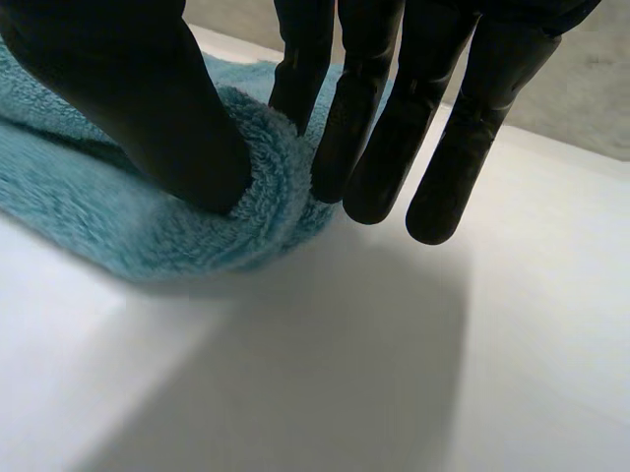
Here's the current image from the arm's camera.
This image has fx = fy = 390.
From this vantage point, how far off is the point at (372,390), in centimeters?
24.9 cm or so.
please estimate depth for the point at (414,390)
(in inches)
Approximately 10.0 in.
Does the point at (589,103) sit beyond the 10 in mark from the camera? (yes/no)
Yes
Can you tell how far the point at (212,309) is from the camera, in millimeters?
Roughly 276 mm from the viewpoint.
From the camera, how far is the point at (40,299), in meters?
Around 0.261 m.
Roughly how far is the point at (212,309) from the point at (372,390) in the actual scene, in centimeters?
approx 12.3 cm
